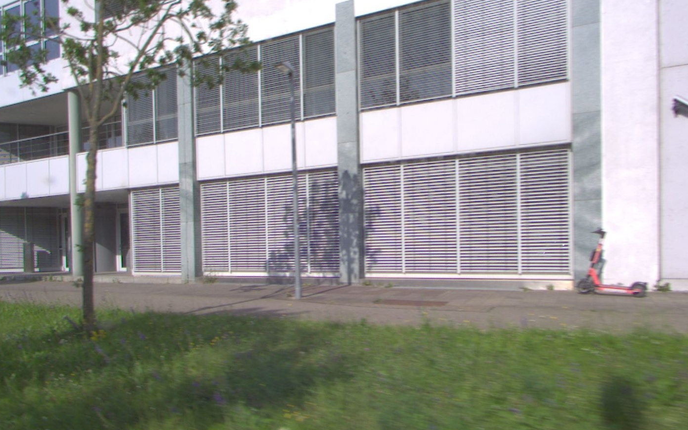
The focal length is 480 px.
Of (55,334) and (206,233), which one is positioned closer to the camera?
(55,334)

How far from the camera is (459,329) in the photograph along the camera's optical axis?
5.48 meters

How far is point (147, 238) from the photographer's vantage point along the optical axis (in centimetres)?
1589

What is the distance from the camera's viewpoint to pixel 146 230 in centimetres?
1581

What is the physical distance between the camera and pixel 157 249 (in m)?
15.5

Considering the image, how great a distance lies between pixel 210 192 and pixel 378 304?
8.01m

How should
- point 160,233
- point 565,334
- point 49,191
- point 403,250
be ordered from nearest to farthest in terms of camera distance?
1. point 565,334
2. point 403,250
3. point 160,233
4. point 49,191

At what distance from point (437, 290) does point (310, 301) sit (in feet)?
9.28

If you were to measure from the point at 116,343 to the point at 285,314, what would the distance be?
2.55 m

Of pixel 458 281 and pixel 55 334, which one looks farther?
pixel 458 281

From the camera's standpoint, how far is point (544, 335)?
5.15 metres

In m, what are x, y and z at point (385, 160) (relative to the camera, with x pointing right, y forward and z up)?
(1.04, 11.98, 1.28)

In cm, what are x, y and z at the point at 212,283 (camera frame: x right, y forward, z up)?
(-360, 1323, -182)

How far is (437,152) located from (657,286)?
521 cm

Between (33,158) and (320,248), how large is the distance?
16.3m

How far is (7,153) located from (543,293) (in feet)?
84.1

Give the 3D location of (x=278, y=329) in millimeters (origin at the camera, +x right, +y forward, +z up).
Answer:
(-852, 6201, -1433)

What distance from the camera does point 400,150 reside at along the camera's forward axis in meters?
11.8

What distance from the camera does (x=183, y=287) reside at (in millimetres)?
12661

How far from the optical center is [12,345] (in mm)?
6012

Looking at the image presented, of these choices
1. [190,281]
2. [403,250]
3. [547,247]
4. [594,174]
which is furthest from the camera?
[190,281]

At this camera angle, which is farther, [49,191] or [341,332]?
[49,191]

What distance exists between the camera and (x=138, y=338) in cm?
612
